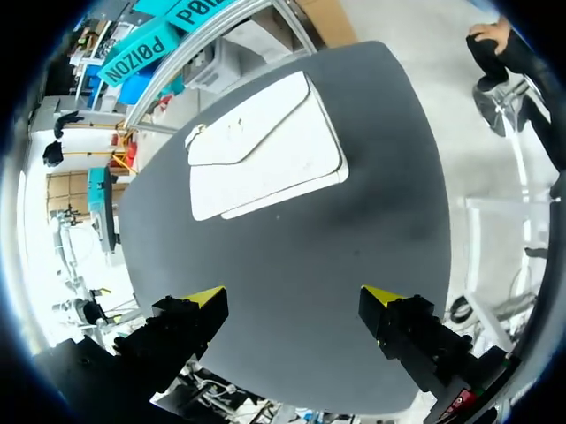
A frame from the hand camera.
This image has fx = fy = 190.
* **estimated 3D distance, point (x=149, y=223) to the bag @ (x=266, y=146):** 19.2 in
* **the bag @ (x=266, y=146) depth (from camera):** 6.9 in
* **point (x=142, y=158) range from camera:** 77.3 in
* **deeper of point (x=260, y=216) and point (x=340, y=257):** Point (x=260, y=216)
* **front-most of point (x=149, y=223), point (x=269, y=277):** Point (x=269, y=277)
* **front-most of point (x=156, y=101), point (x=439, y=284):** Point (x=439, y=284)
